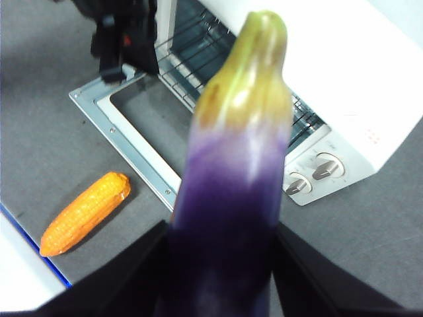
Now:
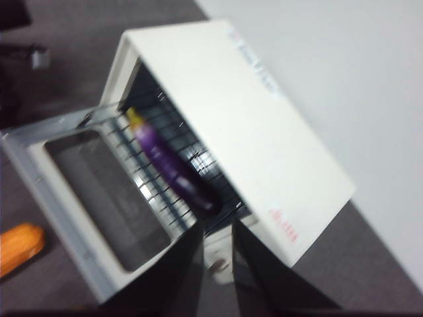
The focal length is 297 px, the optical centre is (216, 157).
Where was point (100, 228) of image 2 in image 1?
[177, 167]
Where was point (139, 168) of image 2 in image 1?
hidden
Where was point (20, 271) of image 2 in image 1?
[118, 212]
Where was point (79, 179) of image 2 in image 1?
[149, 126]
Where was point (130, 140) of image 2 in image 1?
[185, 77]
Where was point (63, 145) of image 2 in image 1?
[127, 96]
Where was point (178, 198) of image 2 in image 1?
hidden
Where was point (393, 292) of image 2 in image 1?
out of view
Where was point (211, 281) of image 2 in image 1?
[294, 205]
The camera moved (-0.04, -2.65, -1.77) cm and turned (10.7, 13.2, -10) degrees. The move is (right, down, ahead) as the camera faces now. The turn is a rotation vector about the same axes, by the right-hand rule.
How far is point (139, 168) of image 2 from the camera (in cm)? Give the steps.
Same point in image 1: hidden, so can't triangulate
Depth by eye ≈ 49.9 cm
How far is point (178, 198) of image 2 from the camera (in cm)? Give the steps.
Same point in image 1: hidden, so can't triangulate
Depth by eye ≈ 46.1 cm
